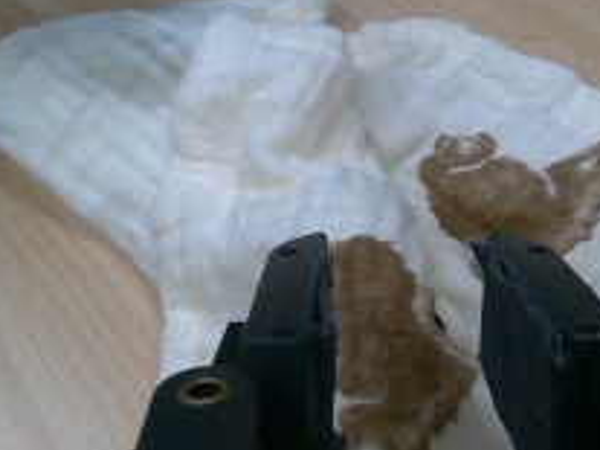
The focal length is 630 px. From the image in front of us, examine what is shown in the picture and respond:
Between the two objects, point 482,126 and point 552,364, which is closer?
point 552,364

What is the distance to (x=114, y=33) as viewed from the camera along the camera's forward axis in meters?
0.211

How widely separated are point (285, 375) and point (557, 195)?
130 mm

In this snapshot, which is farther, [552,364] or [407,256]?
[407,256]

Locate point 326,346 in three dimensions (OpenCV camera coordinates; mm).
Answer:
(3, 15, 79)

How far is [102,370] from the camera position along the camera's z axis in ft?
0.557

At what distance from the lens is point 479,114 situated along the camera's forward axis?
199 millimetres

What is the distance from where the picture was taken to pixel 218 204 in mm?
170

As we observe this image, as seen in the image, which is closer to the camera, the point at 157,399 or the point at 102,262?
the point at 157,399

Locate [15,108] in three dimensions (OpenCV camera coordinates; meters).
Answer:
(-0.091, -0.037, 0.212)

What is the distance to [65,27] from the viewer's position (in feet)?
0.719

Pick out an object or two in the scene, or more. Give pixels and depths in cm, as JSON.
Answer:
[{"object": "cloth", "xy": [265, 169], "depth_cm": 16.6}]

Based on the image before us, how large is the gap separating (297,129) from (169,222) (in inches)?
1.67

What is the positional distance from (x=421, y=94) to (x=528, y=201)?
0.055 meters

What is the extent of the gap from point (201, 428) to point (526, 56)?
18.5 centimetres

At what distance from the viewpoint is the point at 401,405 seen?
0.395ft

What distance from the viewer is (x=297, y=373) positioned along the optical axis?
72 mm

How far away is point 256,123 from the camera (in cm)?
17.0
